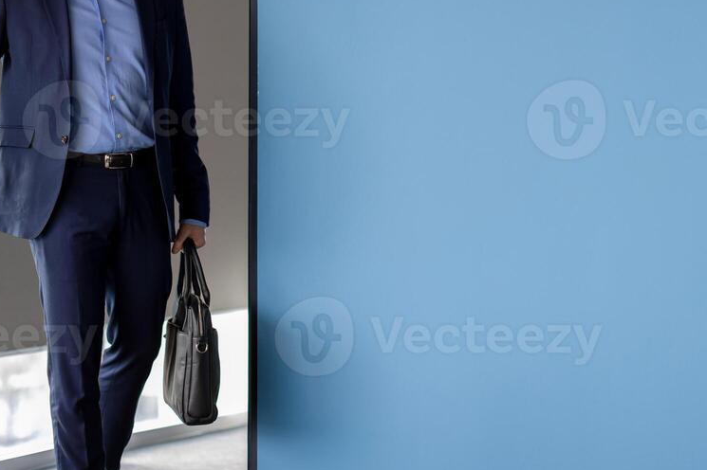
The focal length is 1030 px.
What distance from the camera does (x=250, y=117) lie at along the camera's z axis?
8.25 feet

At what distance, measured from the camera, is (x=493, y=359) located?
2.49 meters

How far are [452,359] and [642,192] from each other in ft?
1.97

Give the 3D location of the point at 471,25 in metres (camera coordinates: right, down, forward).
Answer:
(0.28, -0.50, 2.42)

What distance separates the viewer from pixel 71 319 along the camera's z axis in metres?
2.39

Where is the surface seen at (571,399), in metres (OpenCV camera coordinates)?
(0.52, 0.39, 2.47)

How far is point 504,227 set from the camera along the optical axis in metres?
2.45

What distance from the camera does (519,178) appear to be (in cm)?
244

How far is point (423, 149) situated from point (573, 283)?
0.48 metres

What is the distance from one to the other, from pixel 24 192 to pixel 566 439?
1380mm

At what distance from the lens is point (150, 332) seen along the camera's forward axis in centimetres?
254

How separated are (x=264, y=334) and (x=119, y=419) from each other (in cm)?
41

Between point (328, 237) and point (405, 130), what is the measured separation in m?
0.32

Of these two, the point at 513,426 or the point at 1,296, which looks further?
the point at 1,296

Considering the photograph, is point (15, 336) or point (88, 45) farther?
point (15, 336)

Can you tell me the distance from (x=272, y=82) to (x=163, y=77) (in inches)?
10.4

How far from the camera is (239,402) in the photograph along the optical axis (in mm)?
3947

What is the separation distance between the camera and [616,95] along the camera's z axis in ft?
7.81

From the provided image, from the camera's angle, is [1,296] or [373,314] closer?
[373,314]

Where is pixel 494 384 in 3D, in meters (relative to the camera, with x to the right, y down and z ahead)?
(0.34, 0.35, 2.50)

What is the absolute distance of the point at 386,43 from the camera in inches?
96.4
